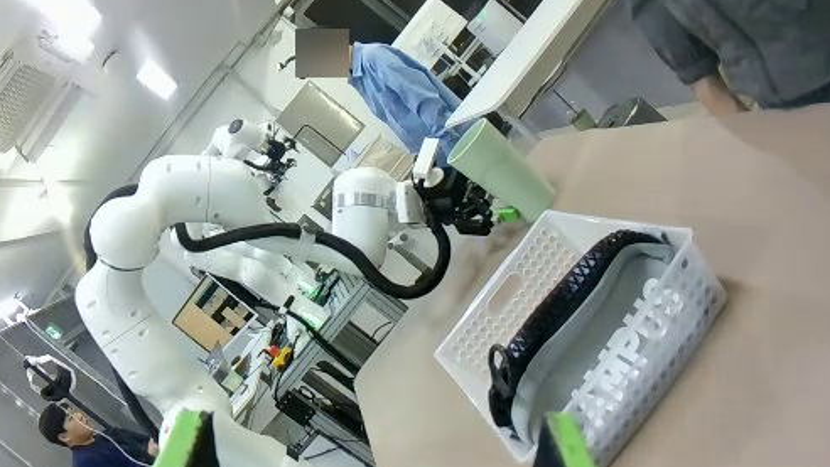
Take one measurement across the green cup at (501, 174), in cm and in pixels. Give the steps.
Physical span ≈ 7.4 cm
Edges: (488, 189), (522, 153)
Span in the image = √((522 − 488)² + (189 − 153)²) = 50 px
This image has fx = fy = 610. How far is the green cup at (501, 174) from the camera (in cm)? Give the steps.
Distance = focal length × physical span / span in the image = 610 × 7.4 / 50 = 90.3 cm
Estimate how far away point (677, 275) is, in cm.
40.1
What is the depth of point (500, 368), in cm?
44.7
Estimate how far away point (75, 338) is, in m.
4.638
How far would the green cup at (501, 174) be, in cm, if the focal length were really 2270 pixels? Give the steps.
Distance = focal length × physical span / span in the image = 2270 × 7.4 / 50 = 336.0 cm
